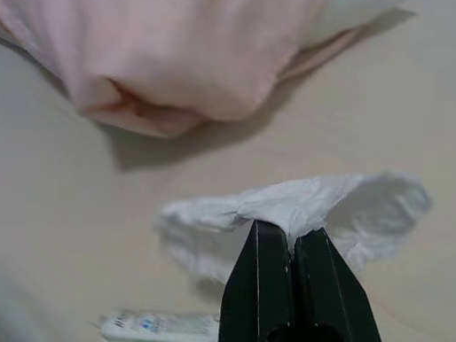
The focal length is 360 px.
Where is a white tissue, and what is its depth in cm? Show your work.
Location: (368, 213)
Edges: (161, 239), (420, 217)
Apparent size = sqrt((420 - 161)^2 + (239 - 217)^2) = 260 px
Physical size ≈ 9.4 cm
Depth = focal length * physical size / apparent size = 360 * 9.4 / 260 = 13.0 cm
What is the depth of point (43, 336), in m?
0.206
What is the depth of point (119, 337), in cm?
19.5
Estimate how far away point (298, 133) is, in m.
0.309
